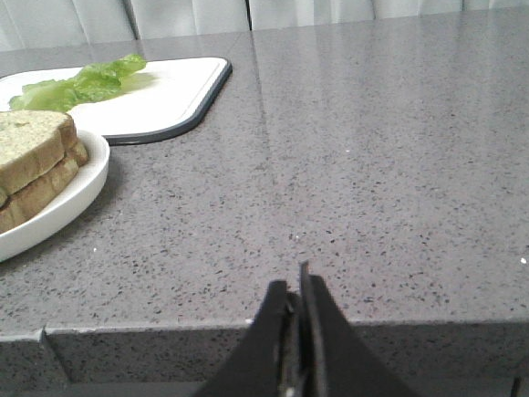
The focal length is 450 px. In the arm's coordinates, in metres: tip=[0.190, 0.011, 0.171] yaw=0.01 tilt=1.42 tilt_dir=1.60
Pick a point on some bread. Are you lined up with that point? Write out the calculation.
Bread: at (32, 148)
Where the gripper would land if lowered straight down: below the picture
Error right in the picture ≈ -0.170 m
Error up in the picture ≈ 0.177 m
Picture right, in the arm's axes = (cos(yaw), sin(yaw)) = (cos(0.01), sin(0.01)) = (1.000, 0.010)
Picture up, in the arm's axes = (-sin(yaw), cos(yaw)) = (-0.010, 1.000)
Move = error right × picture right + error up × picture up = -0.170 × (1.000, 0.010) + 0.177 × (-0.010, 1.000) = (-0.172, 0.175) m
Target = tip + move = (0.190, 0.011) + (-0.172, 0.175) = (0.018, 0.186) m
Distance to move = √((-0.172)² + 0.175²) = 0.245 m
Lined up (within 0.02 m)? 0.245 ≥ 0.02, so no
